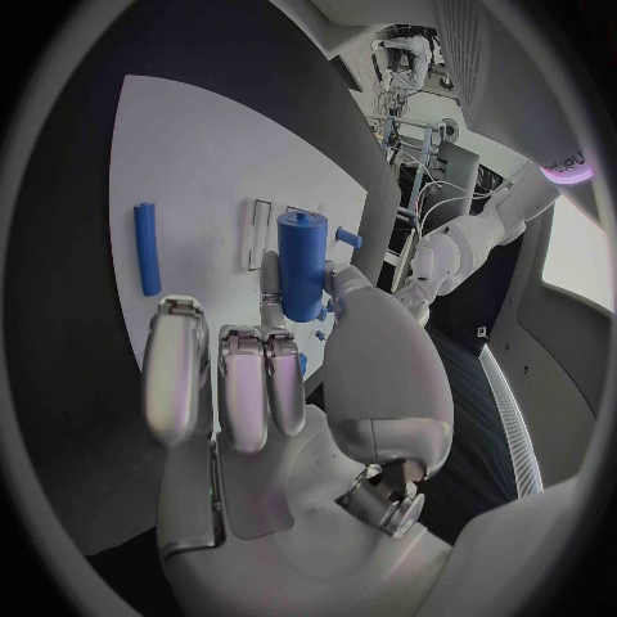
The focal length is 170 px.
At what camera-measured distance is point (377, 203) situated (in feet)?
1.288

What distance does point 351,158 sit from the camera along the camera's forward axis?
244mm

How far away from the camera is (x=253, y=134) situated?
121 mm

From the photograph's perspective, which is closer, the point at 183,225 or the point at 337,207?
the point at 183,225

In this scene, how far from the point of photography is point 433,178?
1016 millimetres

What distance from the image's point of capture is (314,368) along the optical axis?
438mm

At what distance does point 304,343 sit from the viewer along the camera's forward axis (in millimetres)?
333

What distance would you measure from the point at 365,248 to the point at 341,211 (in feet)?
0.619

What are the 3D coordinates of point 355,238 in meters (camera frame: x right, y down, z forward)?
(0.078, -0.085, 0.249)

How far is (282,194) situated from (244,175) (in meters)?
0.049

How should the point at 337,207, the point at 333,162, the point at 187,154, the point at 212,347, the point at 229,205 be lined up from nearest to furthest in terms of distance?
the point at 187,154, the point at 229,205, the point at 212,347, the point at 333,162, the point at 337,207

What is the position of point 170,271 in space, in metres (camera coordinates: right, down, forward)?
(-0.107, -0.023, 0.112)

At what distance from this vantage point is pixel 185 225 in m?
0.110

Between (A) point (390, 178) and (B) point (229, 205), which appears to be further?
(A) point (390, 178)

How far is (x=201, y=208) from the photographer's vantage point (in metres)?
0.115

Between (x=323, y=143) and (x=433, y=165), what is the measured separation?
5.045 feet

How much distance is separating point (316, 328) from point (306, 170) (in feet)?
0.774

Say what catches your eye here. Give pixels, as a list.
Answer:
- cylinder (304, 264)
